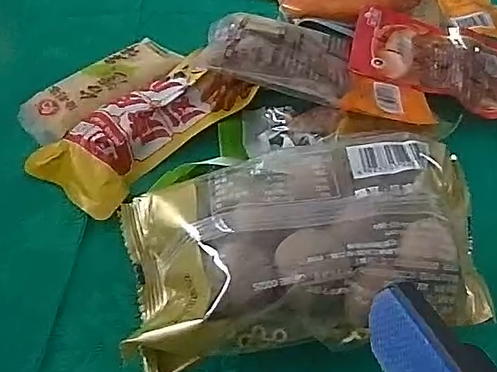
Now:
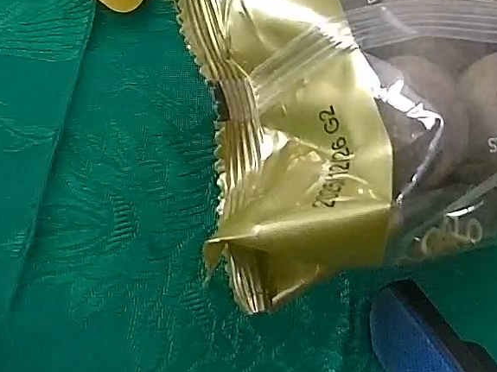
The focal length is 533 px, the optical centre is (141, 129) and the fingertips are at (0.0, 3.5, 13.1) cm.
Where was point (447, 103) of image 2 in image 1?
[253, 266]
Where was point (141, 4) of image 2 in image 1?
[115, 212]
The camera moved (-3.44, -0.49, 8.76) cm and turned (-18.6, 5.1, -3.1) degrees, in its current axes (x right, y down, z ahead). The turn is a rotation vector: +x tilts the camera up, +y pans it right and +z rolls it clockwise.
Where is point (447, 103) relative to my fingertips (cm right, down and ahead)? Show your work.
Match in image 1: (253, 266)
Lens distortion: too large to triangulate
Depth: about 7.6 cm
Right of the camera: about 5.0 cm
Down from the camera: about -0.4 cm
Offset = (right, down, depth) - fingertips = (5.0, -0.4, 7.6) - (0.0, 3.5, 13.1) = (5.0, -3.9, -5.5) cm
Would the fingertips close on that exact spot? no
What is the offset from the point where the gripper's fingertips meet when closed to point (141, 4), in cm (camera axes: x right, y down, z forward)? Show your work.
Match in image 1: (115, 212)
Lens distortion: small
With the camera's turn undone = (115, 212) rotated by (18.6, -5.1, 3.1) degrees = (67, 34)
Parallax in x = 67 - 141 = -74 px
Pixels from centre = 67 - 141 = -74 px
Depth = (focal length * move right - pixels from centre * move ahead) / parallax = (533 * (-3.44) - (-74) * 8.76) / (-74) = (-1833.52 - (-648.24)) / (-74) = -1185.28 / (-74) = 16.0 cm
Right of the camera = (x - centre x) * depth / focal length = (141 - 141) * 16.0 / 533 = 0.0 cm
Down from the camera = (y - centre y) * depth / focal length = (4 - 129) * 16.0 / 533 = -3.8 cm
Offset = (right, down, depth) - fingertips = (0.0, -3.8, 16.0) - (0.0, 3.5, 13.1) = (0.0, -7.3, 2.9) cm
Would the fingertips close on that exact spot? no
